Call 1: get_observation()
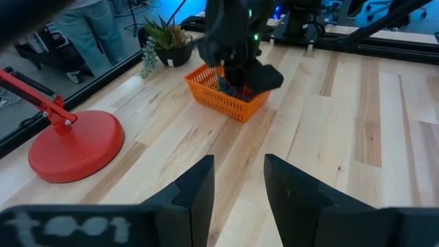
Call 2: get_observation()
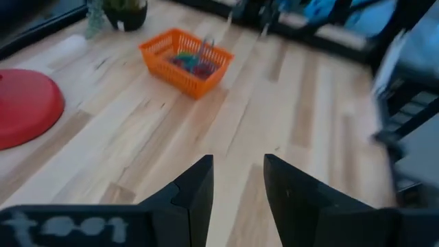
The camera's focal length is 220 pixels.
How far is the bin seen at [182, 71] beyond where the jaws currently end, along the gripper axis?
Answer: Something like 29.8 centimetres.
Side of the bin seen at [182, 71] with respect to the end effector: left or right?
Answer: Left.
